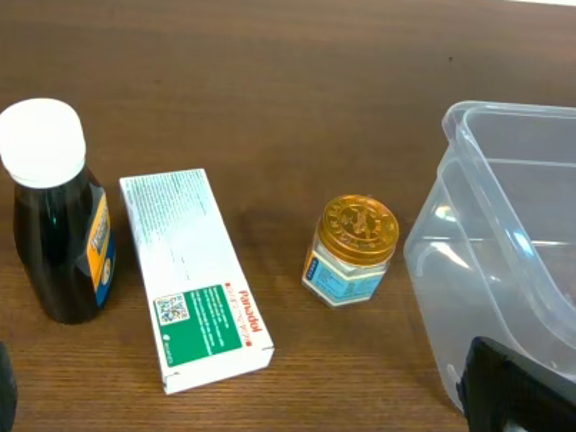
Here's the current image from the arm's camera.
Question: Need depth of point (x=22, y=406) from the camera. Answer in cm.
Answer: About 19.6 centimeters from the camera.

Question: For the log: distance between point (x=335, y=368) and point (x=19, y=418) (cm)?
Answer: roughly 14.8 centimeters

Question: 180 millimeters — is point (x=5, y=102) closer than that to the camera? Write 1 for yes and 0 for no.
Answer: 0

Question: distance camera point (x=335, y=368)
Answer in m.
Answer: Its depth is about 0.238 meters.

